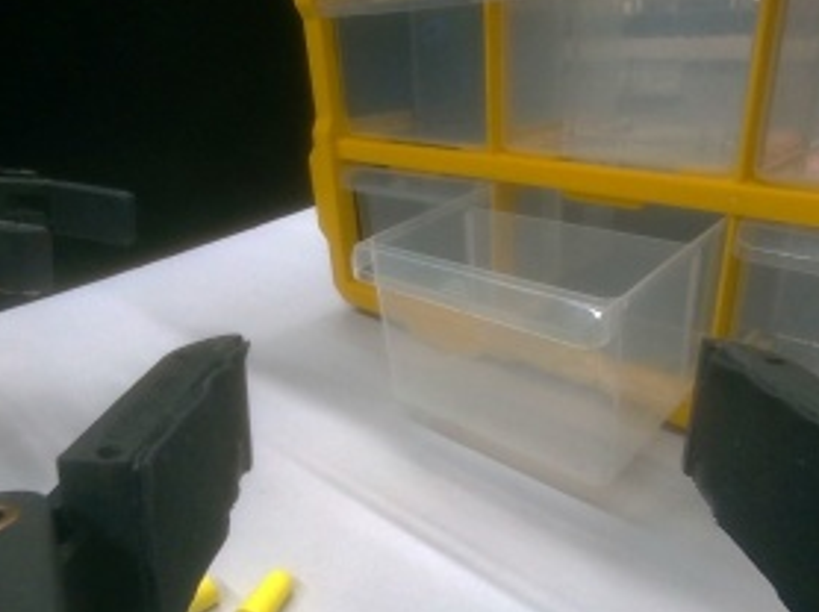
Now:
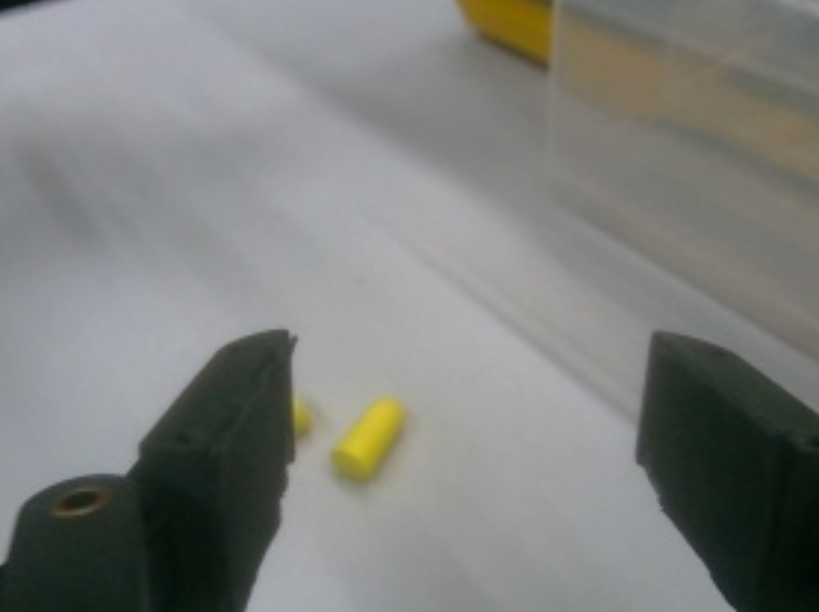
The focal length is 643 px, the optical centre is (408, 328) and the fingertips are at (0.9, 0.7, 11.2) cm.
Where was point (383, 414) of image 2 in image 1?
[277, 581]
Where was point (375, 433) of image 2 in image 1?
[270, 596]
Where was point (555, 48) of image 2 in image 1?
[384, 311]
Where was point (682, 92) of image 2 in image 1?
[488, 336]
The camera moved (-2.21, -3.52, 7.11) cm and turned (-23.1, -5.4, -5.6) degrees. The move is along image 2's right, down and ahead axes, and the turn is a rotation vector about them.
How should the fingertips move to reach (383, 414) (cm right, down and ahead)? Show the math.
Same point in image 1: (277, 581)
Lens distortion: small
Corrected for the turn = (277, 581) rotated by (23.1, 5.4, 5.6) degrees = (336, 299)
Shift in y = 299 − 414 = -115 px
Pixels from centre = 299 − 328 = -29 px
Depth = (focal length × move down − pixels from centre × move ahead) ÷ shift = (643 × (-3.52) − (-29) × 7.11) ÷ (-115) = (-2263.36 − (-206.19)) ÷ (-115) = -2057.17 ÷ (-115) = 17.9 cm
Right of the camera = (x − centre x) × depth ÷ focal length = (383 − 408) × 17.9 ÷ 643 = -0.7 cm
Down from the camera = (y − centre y) × depth ÷ focal length = (414 − 328) × 17.9 ÷ 643 = 2.4 cm
Offset = (right, down, depth) − fingertips = (-0.7, 2.4, 17.9) − (0.9, 0.7, 11.2) = (-1.6, 1.7, 6.7) cm
Would closing now pinch that exact spot? no
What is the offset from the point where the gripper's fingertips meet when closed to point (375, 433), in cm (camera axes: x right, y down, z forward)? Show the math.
Same point in image 1: (270, 596)
Lens distortion: small
Corrected for the turn = (270, 596) rotated by (23.1, 5.4, 5.6) degrees = (330, 311)
Shift in y = 311 − 433 = -122 px
Pixels from centre = 311 − 328 = -17 px
Depth = (focal length × move down − pixels from centre × move ahead) ÷ shift = (643 × (-3.52) − (-17) × 7.11) ÷ (-122) = (-2263.36 − (-120.87)) ÷ (-122) = -2142.49 ÷ (-122) = 17.6 cm
Right of the camera = (x − centre x) × depth ÷ focal length = (375 − 408) × 17.6 ÷ 643 = -0.9 cm
Down from the camera = (y − centre y) × depth ÷ focal length = (433 − 328) × 17.6 ÷ 643 = 2.9 cm
Offset = (right, down, depth) − fingertips = (-0.9, 2.9, 17.6) − (0.9, 0.7, 11.2) = (-1.8, 2.2, 6.4) cm
Would closing now pinch that exact spot? no
